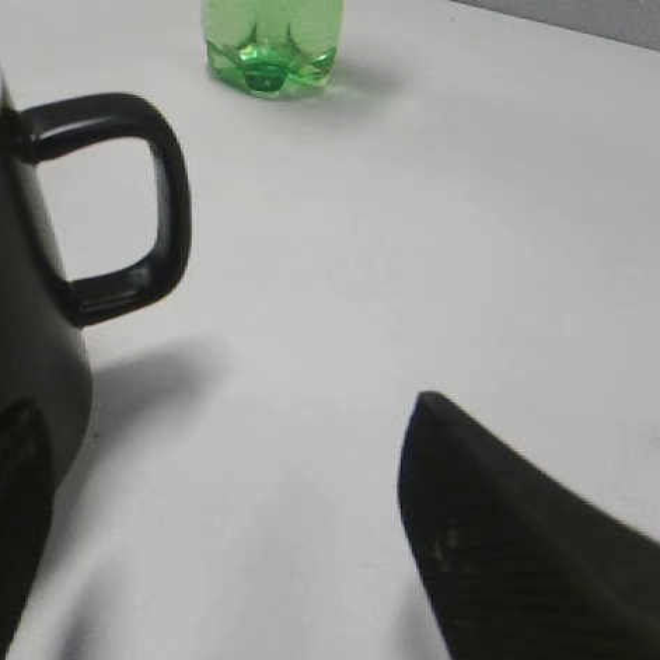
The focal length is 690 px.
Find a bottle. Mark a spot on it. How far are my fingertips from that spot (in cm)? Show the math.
Where the fingertips would meet: at (230, 455), depth ≈ 12.1 cm
Bottle: at (269, 48), depth ≈ 29.9 cm
Forward = object depth − fingertip depth = 29.9 − 12.1 = 17.8 cm
Right of the fingertips ≈ 1.5 cm
Down from the fingertips ≈ -13.9 cm
Distance = √(forward² + right² + down²) = √(17.8² + 1.5² + (-13.9)²) = 22.6 cm
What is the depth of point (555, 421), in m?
0.174
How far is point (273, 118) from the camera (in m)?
0.294
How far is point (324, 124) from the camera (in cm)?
29.0
